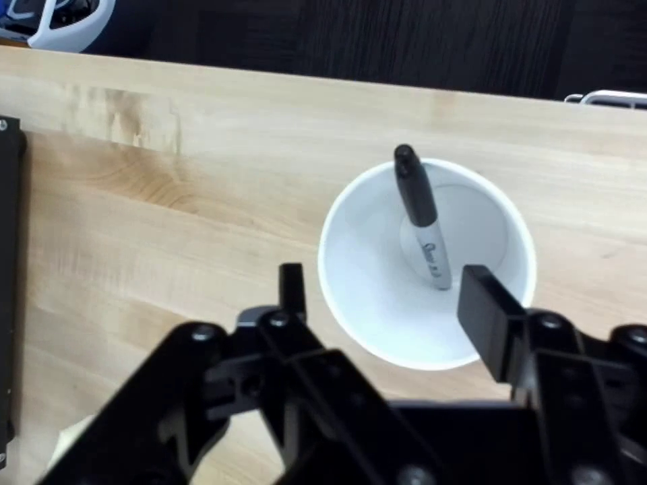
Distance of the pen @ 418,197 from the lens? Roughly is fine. Roughly 0.21 m.
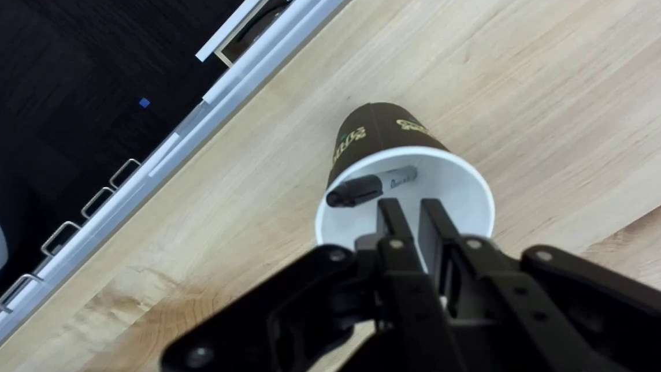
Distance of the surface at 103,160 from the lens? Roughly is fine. Roughly 1.28 m.
